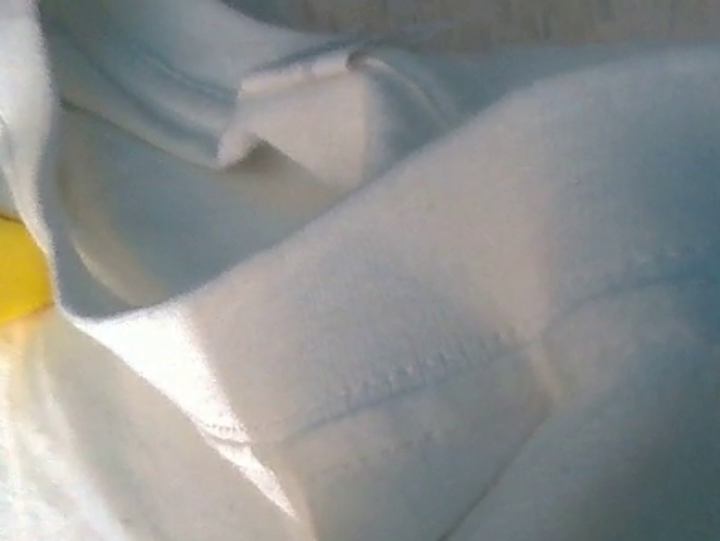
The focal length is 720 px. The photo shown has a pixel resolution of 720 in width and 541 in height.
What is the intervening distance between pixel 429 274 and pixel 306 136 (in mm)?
78

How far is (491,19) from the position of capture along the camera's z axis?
0.161 metres

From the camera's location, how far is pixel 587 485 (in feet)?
0.201

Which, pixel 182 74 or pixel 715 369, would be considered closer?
pixel 715 369

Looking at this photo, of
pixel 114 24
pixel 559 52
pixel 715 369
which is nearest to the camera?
pixel 715 369

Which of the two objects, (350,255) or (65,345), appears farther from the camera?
(65,345)

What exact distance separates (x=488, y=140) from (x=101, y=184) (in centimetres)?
9.6

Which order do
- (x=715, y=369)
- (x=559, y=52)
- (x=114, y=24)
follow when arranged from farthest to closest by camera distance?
(x=114, y=24), (x=559, y=52), (x=715, y=369)

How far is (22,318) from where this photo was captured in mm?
160

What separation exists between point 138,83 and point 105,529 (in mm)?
97

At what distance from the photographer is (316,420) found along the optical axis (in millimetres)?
81

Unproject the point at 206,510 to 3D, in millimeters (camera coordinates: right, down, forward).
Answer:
(-30, 46, 136)

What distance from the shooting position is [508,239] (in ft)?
0.251

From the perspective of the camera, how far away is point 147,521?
142mm

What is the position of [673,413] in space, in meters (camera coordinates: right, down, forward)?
(0.029, 0.013, 0.063)

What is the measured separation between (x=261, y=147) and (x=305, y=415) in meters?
0.088

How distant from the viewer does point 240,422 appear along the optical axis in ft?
0.292

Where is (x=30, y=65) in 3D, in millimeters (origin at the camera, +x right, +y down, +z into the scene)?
(-65, -40, 151)

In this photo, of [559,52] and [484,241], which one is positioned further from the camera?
[559,52]

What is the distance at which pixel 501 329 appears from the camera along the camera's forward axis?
0.074 m

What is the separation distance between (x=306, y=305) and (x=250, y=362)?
0.010 metres

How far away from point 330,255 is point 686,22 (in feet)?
0.311

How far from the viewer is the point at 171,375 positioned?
0.322 feet
